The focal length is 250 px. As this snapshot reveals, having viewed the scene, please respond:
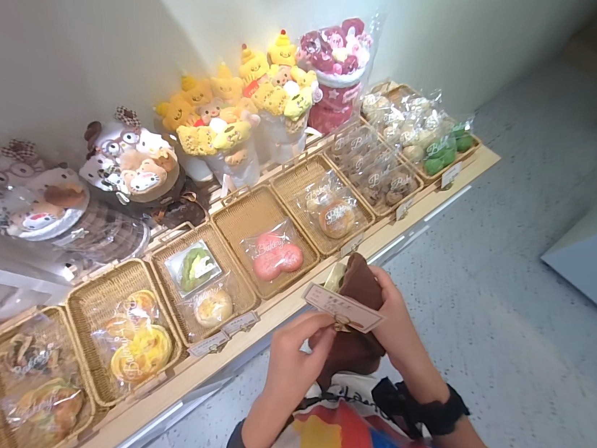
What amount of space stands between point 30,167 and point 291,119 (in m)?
0.58

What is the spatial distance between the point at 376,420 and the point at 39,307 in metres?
0.82

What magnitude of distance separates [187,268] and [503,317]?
1726mm

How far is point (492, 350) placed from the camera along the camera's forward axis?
1380 mm

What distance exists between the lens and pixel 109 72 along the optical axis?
1.927 feet

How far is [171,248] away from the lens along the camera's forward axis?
2.484 feet

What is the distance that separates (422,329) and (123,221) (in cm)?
155.2

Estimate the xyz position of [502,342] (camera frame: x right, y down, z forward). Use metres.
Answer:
(1.134, 0.659, 1.394)

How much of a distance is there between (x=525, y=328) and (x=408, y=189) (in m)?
1.36

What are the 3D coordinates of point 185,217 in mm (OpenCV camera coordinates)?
(-330, -19, 731)

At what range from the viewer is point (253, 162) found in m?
0.78

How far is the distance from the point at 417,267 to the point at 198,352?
1374mm

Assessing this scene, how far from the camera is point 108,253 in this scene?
0.67 m

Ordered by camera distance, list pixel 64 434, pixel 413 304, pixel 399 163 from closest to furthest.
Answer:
pixel 64 434 → pixel 399 163 → pixel 413 304

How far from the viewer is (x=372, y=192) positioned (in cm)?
76.4

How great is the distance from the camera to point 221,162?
2.241ft

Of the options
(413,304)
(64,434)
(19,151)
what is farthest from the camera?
(413,304)

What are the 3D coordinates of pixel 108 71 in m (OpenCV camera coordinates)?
(-0.445, -0.356, 0.587)

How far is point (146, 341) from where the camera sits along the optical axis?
1.976 ft

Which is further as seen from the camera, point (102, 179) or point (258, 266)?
point (258, 266)

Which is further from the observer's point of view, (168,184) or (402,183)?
(402,183)

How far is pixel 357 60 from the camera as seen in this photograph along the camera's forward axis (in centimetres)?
72.5

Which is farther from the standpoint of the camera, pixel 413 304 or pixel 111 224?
pixel 413 304
